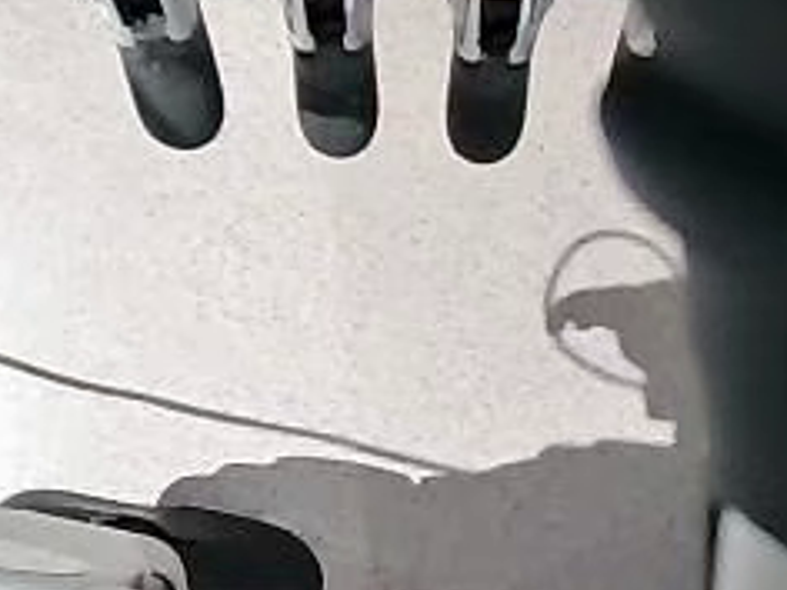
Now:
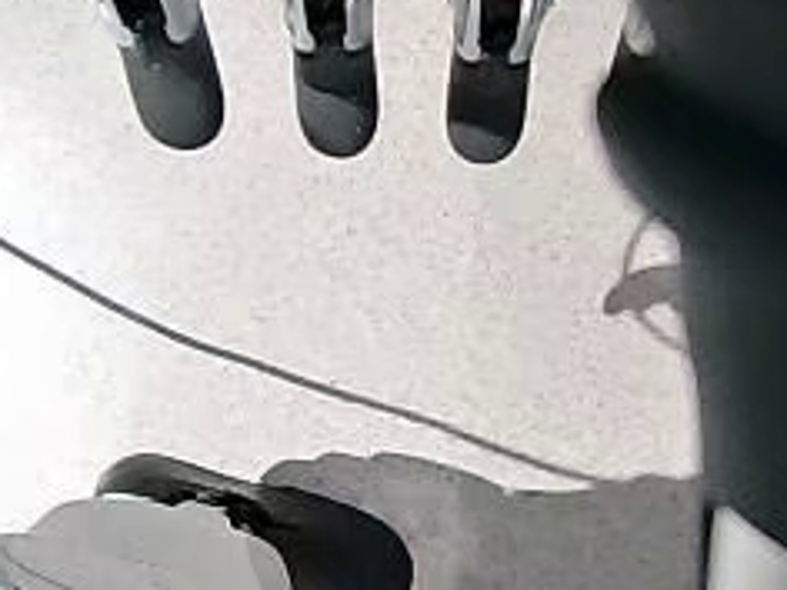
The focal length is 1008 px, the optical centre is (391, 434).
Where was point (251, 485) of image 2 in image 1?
[146, 507]
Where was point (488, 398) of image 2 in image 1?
[372, 389]
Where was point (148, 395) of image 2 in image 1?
[19, 431]
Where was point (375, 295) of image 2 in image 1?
[243, 303]
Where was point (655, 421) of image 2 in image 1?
[537, 388]
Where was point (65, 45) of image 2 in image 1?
out of view
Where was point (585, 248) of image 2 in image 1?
[441, 231]
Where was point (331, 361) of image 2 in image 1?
[210, 374]
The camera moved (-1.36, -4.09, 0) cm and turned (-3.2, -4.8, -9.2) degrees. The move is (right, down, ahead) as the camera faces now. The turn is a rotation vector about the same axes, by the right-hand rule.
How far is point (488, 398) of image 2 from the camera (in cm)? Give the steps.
Same point in image 1: (372, 389)
Lens distortion: small
With the camera's turn undone = (372, 389) rotated by (3.2, 4.8, 9.2) degrees = (468, 337)
Disparity in y = 337 − 398 = -61 px
Pixels from centre = 337 − 434 = -97 px
Depth = (focal length × move down − pixels from centre × move ahead) ÷ disparity = (1008 × (-4.09) − (-97) × 0) ÷ (-61) = (-4122.72 − 0) ÷ (-61) = -4122.72 ÷ (-61) = 67.6 cm
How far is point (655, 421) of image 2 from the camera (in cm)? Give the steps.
Same point in image 1: (537, 388)
Lens distortion: small
With the camera's turn undone = (537, 388) rotated by (3.2, 4.8, 9.2) degrees = (635, 362)
Disparity in y = 362 − 421 = -59 px
Pixels from centre = 362 − 434 = -72 px
Depth = (focal length × move down − pixels from centre × move ahead) ÷ disparity = (1008 × (-4.09) − (-72) × 0) ÷ (-59) = (-4122.72 − 0) ÷ (-59) = -4122.72 ÷ (-59) = 69.9 cm
